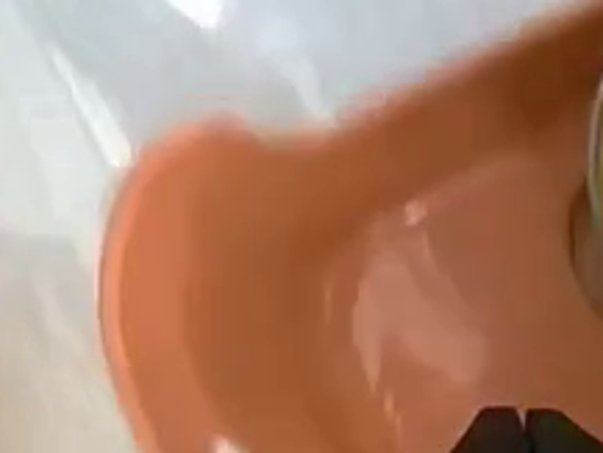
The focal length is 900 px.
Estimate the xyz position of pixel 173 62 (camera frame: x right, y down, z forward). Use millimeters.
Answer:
(-30, -40, 235)

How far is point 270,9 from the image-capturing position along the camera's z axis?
230 millimetres

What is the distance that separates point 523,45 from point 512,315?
0.067m

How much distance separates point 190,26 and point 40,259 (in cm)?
6.9

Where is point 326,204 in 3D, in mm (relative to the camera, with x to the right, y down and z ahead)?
(6, -4, 193)

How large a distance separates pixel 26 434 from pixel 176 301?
0.326 ft

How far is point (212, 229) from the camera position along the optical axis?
16.3 cm

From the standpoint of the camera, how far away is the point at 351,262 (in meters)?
0.213

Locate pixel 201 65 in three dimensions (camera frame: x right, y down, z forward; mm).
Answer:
(-23, -39, 233)

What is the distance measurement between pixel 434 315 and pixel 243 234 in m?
0.056

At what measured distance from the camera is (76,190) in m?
0.238

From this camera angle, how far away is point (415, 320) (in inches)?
8.22

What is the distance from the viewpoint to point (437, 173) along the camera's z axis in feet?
0.659

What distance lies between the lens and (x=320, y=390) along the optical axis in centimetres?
20.6

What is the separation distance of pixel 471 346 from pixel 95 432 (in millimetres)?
95

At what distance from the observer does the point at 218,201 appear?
6.36 inches

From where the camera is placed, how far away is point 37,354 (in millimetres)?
235
